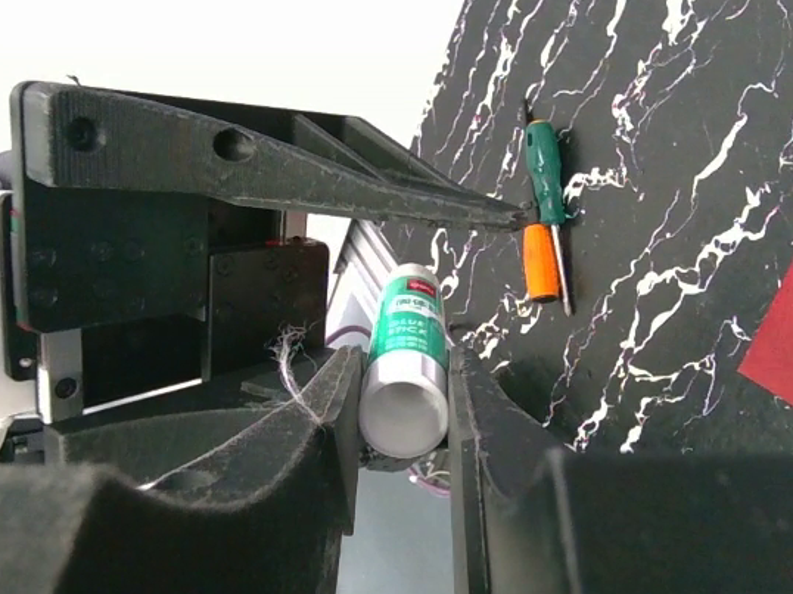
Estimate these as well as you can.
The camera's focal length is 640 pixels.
From the viewpoint of this photo, the screwdriver at <541, 136> is 522 mm away.
Measured from the fingertips, the glue stick at <401, 417> is 20 mm away.
To center on the screwdriver at <541, 136>, the arm must translate right.
